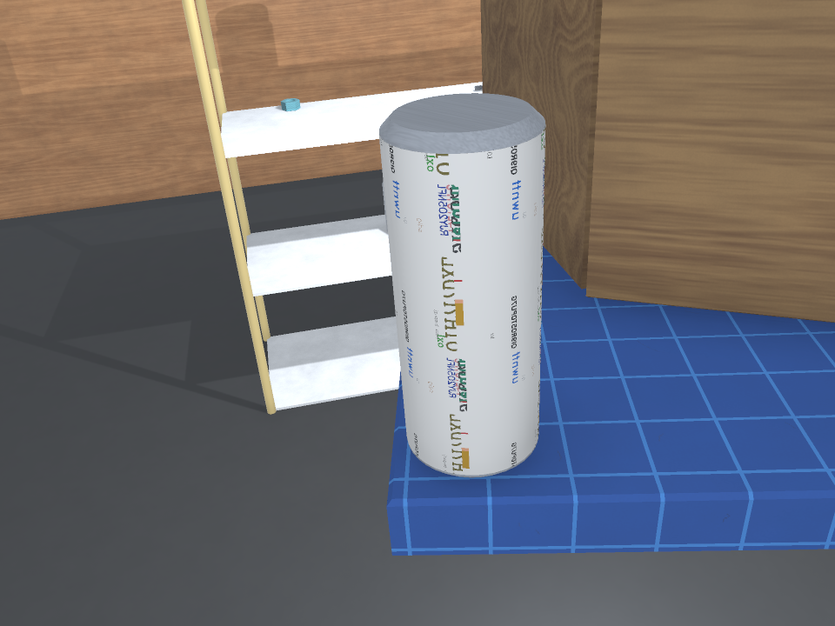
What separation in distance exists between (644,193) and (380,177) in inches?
93.76

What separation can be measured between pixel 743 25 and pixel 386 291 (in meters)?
1.647

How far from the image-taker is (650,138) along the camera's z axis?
342 mm

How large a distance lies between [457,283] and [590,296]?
0.567 feet

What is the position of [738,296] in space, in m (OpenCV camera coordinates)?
(0.157, -0.008, 0.366)

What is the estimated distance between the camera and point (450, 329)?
0.248 m

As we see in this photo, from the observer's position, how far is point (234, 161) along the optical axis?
154.6 centimetres

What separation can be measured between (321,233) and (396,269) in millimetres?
1383

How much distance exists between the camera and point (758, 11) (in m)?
0.303

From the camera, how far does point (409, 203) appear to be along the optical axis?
0.232 m

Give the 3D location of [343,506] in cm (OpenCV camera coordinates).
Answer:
(-12.8, 33.2, 128.1)

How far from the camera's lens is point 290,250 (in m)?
1.546

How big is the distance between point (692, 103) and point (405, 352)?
176 millimetres

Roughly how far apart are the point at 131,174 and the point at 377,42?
96.4cm

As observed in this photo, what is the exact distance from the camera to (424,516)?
279mm

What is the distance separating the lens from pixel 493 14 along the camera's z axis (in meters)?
0.476

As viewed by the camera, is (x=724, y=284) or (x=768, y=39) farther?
(x=724, y=284)

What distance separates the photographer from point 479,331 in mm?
247

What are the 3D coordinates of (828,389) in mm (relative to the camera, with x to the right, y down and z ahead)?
(175, 32, 318)

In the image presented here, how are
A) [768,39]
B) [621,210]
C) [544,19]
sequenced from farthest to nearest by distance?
[544,19], [621,210], [768,39]

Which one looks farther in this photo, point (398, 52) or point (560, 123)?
point (398, 52)

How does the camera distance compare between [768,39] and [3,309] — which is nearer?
[768,39]

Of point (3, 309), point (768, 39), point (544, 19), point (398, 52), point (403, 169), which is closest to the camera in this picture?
point (403, 169)
